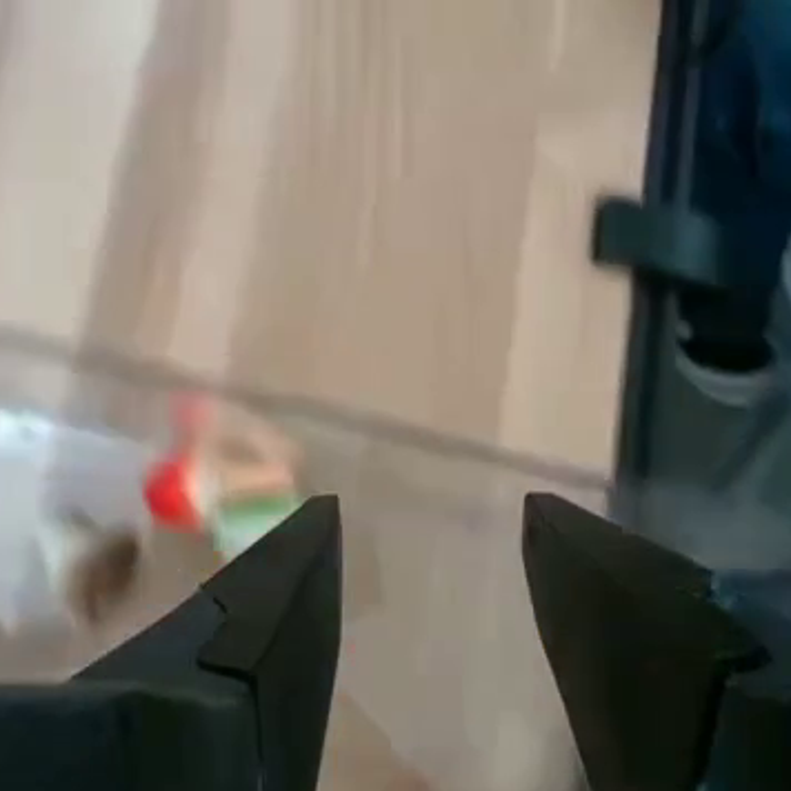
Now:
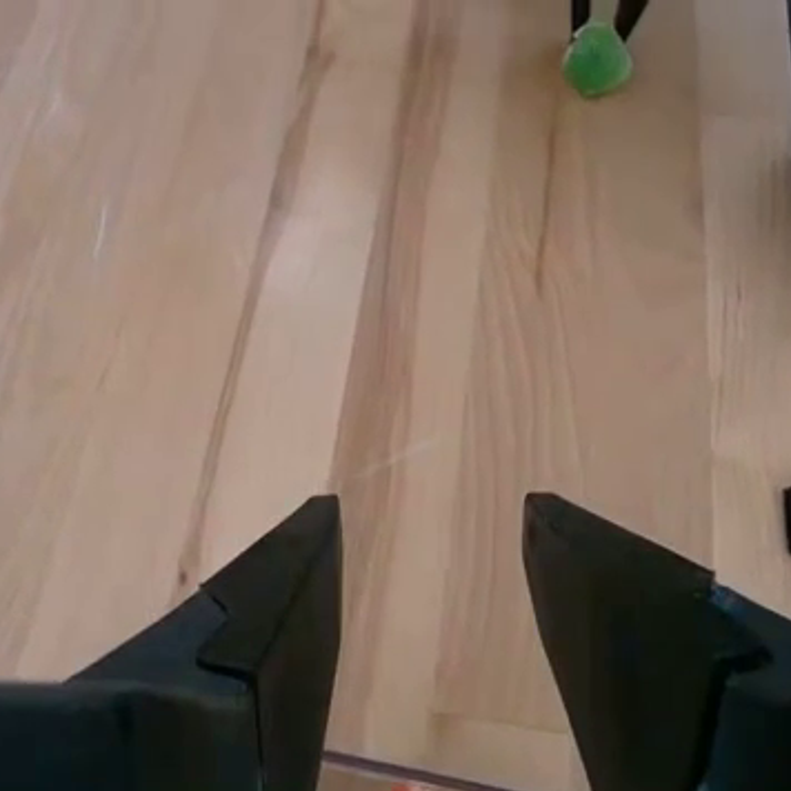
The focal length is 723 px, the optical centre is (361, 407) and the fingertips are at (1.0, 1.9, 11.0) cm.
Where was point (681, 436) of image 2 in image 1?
[508, 132]
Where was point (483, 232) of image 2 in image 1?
out of view
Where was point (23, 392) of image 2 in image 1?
out of view
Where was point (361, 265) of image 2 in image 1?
out of view
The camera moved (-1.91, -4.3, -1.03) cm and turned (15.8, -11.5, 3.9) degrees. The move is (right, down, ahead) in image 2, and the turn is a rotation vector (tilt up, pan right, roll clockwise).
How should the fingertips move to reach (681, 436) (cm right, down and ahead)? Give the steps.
Same point in image 1: (508, 132)
Lens distortion: small
Without the rotation = (508, 132) rotated by (-15.8, 11.5, -3.9) degrees = (640, 320)
Parallax in y = 320 - 436 = -116 px
Pixels from centre = 320 - 407 = -87 px
Depth = (focal length × move down - pixels from centre × move ahead) / parallax = (723 × (-4.3) - (-87) × (-1.03)) / (-116) = (-3108.9 - 89.61) / (-116) = -3198.51 / (-116) = 27.6 cm
Right of the camera = (x - centre x) × depth / focal length = (681 - 361) × 27.6 / 723 = 12.2 cm
Down from the camera = (y - centre y) × depth / focal length = (436 - 407) × 27.6 / 723 = 1.1 cm
Offset = (right, down, depth) - fingertips = (12.2, 1.1, 27.6) - (1.0, 1.9, 11.0) = (11.2, -0.8, 16.6) cm
If I closed now, would that point be between the fingertips? no
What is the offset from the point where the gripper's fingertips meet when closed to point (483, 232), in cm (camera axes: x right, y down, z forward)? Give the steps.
Same point in image 1: out of view, so can't triangulate
Depth ≈ 31.0 cm
Right of the camera = (x - centre x) × depth / focal length = (483 - 361) × 31.0 / 723 = 5.2 cm
Down from the camera = (y - centre y) × depth / focal length = (232 - 407) × 31.0 / 723 = -7.5 cm
Offset = (right, down, depth) - fingertips = (5.2, -7.5, 31.0) - (1.0, 1.9, 11.0) = (4.2, -9.4, 20.0) cm
If I closed now, would that point be between the fingertips? no
